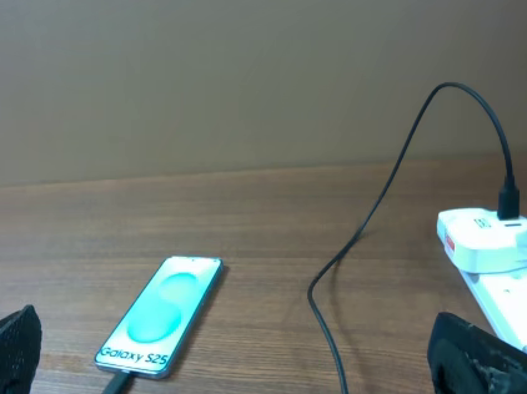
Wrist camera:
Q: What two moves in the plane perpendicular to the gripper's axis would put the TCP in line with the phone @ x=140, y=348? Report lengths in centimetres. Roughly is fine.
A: 8 centimeters left, 19 centimeters down
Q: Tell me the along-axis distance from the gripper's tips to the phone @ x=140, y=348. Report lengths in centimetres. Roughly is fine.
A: about 17 centimeters
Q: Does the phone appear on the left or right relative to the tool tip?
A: left
